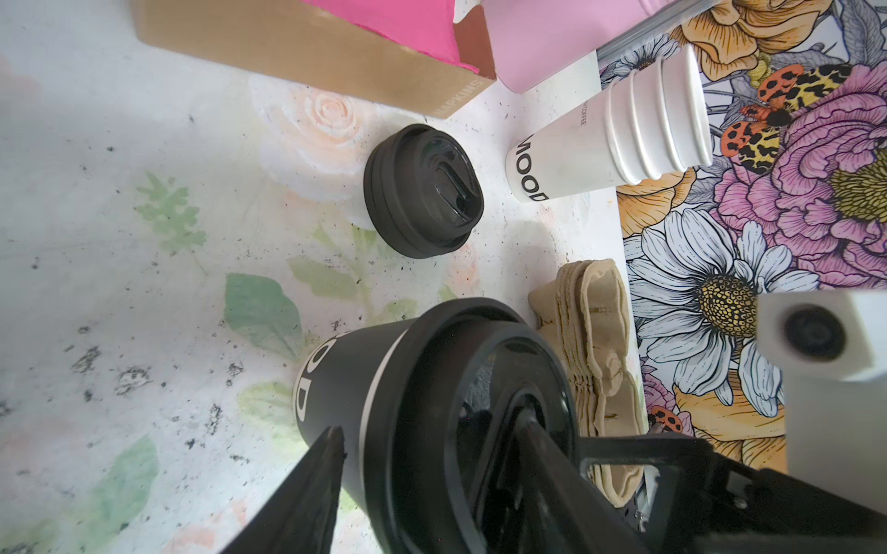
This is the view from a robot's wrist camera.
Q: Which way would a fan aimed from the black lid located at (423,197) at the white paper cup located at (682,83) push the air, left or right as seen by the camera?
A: Right.
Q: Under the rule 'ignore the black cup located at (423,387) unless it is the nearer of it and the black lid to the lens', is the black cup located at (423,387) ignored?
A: No.
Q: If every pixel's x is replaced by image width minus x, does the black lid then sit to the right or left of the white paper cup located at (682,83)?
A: Right.
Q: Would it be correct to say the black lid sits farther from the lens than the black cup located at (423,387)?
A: Yes.
